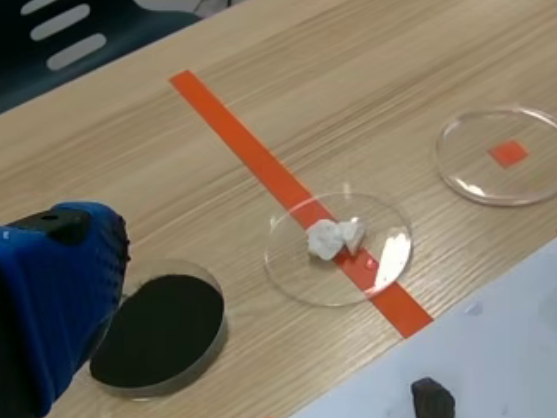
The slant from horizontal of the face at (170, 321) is 2 deg.
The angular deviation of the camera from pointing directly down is 45 deg.
